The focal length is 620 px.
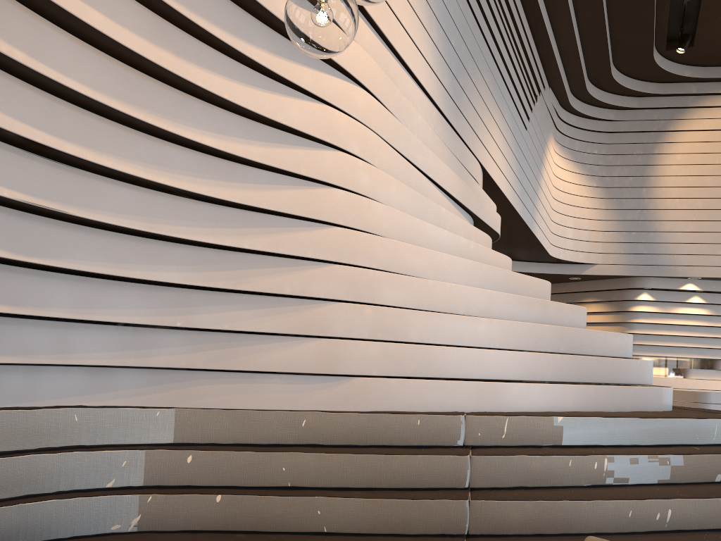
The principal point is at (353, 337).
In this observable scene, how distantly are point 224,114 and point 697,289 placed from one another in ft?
31.8

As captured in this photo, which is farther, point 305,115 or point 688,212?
point 688,212

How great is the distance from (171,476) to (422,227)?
1910mm

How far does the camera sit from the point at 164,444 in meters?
2.77

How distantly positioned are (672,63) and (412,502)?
31.2 feet

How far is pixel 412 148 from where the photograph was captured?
3.69 metres

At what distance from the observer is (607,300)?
10.6 m

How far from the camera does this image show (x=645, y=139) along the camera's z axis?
1003 centimetres

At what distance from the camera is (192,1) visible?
222 cm

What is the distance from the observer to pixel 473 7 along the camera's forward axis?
16.1ft

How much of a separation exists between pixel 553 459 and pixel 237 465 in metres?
1.58

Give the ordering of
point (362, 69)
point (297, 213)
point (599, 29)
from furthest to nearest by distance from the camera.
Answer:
point (599, 29) → point (362, 69) → point (297, 213)

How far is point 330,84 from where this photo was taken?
2880 millimetres

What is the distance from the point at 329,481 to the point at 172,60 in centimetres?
186

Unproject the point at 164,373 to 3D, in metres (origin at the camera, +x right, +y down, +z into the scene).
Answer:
(-0.85, 0.16, 2.78)

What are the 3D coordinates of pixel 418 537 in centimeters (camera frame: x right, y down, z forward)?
(29, 90, 280)

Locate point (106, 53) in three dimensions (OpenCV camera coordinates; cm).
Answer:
(-85, -97, 213)

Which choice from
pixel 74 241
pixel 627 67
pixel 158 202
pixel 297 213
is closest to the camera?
pixel 74 241

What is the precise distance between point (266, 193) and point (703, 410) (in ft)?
11.8

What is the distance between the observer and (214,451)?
2773mm

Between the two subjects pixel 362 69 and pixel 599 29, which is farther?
pixel 599 29

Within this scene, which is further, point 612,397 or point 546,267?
point 546,267

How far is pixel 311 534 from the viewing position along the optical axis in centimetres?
277
